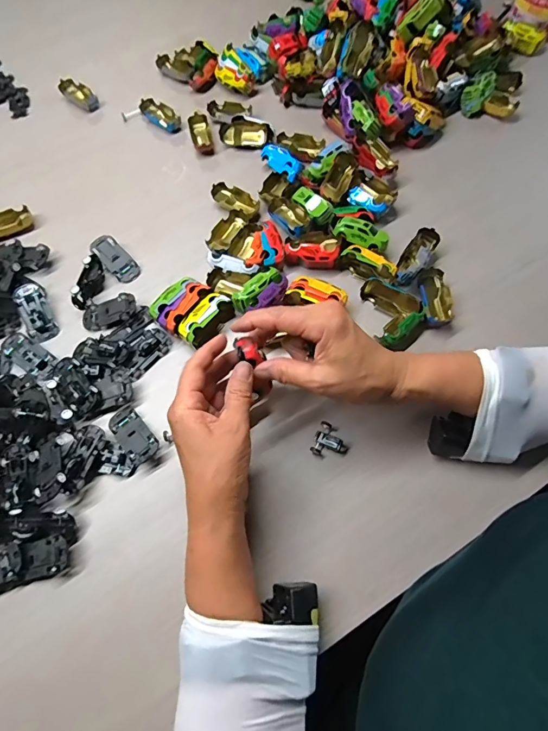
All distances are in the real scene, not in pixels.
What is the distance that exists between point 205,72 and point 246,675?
0.727m

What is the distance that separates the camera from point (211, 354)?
0.347 metres

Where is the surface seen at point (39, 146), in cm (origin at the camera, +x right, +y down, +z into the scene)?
(-33.7, -31.5, 57.4)

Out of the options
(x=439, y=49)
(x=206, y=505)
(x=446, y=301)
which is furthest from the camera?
(x=439, y=49)

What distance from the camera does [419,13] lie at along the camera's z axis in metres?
0.529

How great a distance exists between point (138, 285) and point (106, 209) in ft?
0.443

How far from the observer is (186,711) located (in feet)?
0.893

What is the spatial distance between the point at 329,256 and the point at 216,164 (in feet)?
0.744

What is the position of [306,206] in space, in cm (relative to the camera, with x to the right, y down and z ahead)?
(3.9, -19.0, 47.7)

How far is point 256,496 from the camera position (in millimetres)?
373

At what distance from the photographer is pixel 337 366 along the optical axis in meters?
0.312

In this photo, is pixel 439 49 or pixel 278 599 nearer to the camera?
pixel 278 599

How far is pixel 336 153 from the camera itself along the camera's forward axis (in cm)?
48.9

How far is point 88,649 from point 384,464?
0.312 metres

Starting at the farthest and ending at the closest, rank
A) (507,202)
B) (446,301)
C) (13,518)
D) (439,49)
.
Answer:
(507,202) → (439,49) → (446,301) → (13,518)

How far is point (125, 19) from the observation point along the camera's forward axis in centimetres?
74.0

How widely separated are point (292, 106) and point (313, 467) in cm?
51.9

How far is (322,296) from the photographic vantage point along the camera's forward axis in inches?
16.79

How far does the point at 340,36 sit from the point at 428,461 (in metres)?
0.580

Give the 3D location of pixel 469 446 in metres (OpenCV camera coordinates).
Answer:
(0.174, 0.072, 0.354)

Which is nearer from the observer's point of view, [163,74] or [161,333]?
[161,333]

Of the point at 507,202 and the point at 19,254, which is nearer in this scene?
the point at 19,254

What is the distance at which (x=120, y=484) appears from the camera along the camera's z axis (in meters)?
0.383
